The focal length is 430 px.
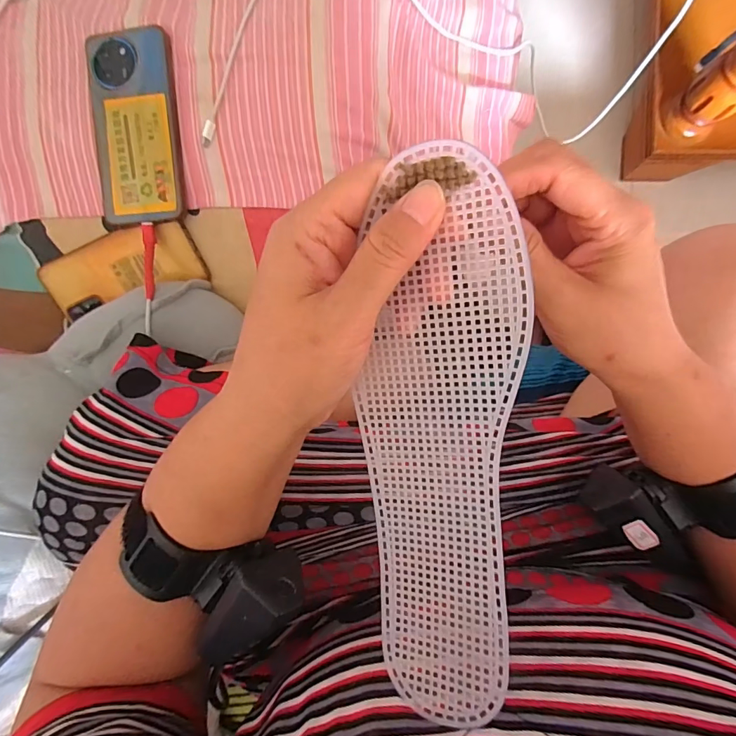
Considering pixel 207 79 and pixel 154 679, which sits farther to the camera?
pixel 207 79

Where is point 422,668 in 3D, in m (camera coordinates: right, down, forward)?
(0.025, 0.137, 0.194)

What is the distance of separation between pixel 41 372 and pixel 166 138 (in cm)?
23.4

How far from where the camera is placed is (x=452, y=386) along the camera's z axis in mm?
183

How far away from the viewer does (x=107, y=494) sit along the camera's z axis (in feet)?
0.899

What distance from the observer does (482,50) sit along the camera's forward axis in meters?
0.447

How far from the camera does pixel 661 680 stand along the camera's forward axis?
0.178 m

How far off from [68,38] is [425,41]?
1.101 ft

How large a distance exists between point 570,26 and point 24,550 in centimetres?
113.3

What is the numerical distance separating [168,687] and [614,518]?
273mm

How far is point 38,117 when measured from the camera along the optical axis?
0.402m

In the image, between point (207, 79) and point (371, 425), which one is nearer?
point (371, 425)

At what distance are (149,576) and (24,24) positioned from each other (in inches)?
20.09

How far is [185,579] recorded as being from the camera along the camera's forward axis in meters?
0.213

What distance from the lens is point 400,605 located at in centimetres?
20.2

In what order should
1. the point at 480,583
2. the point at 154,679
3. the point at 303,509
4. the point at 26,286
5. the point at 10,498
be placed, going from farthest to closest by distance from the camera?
the point at 26,286
the point at 10,498
the point at 303,509
the point at 154,679
the point at 480,583

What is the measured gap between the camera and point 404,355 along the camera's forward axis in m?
0.187

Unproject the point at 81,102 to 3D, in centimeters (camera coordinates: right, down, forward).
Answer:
(-26.6, -24.6, 39.5)

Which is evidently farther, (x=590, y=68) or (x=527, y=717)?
(x=590, y=68)

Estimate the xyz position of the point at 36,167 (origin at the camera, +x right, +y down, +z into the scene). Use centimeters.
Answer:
(-31.7, -19.2, 40.8)

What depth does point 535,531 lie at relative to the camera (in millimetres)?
303

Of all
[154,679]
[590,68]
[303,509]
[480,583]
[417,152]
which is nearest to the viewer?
[417,152]

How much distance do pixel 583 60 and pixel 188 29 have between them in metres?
0.757
